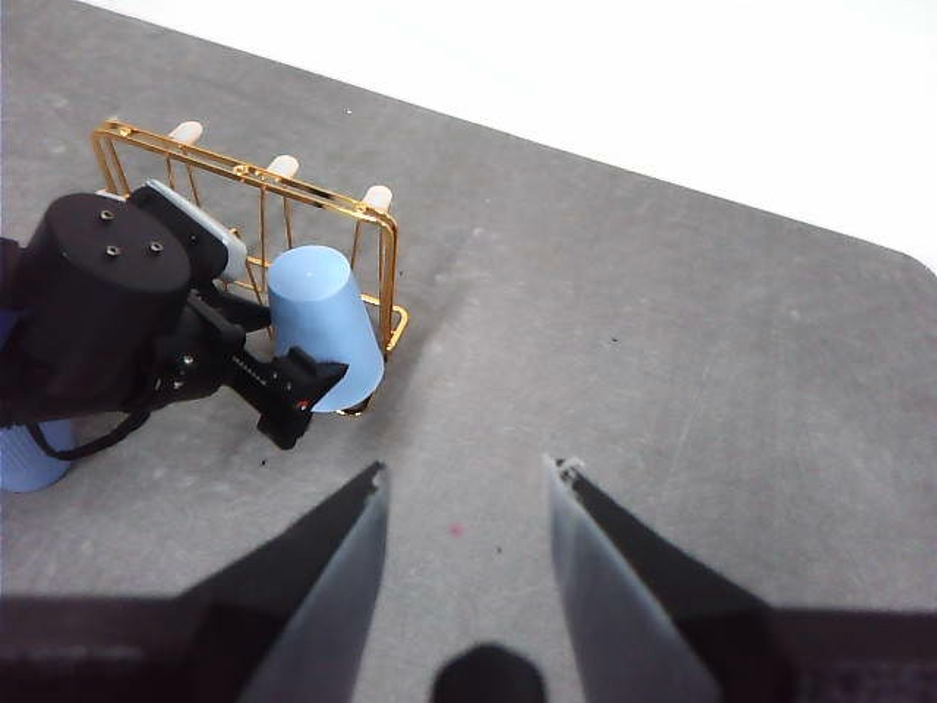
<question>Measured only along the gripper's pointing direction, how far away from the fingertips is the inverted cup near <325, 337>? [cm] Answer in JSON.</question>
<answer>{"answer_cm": 30.9}</answer>
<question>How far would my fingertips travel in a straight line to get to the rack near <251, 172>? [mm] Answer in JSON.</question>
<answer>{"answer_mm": 394}</answer>
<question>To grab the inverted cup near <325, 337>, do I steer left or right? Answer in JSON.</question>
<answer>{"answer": "left"}</answer>
